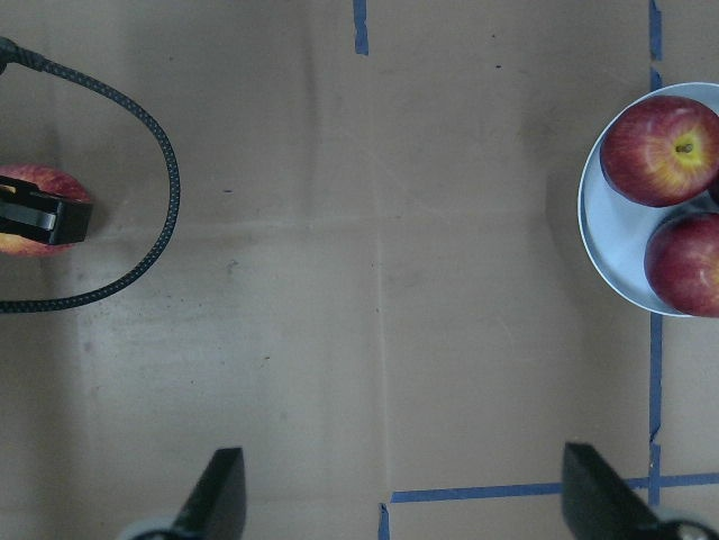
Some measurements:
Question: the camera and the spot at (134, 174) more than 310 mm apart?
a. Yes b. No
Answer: a. Yes

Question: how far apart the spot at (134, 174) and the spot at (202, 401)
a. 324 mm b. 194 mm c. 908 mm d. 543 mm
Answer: b. 194 mm

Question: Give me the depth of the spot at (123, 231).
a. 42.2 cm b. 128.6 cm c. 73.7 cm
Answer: a. 42.2 cm

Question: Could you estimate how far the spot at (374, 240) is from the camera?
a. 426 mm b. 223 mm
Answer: a. 426 mm

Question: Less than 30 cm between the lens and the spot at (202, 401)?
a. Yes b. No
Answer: b. No

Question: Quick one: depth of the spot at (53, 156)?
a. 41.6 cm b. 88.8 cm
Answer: a. 41.6 cm

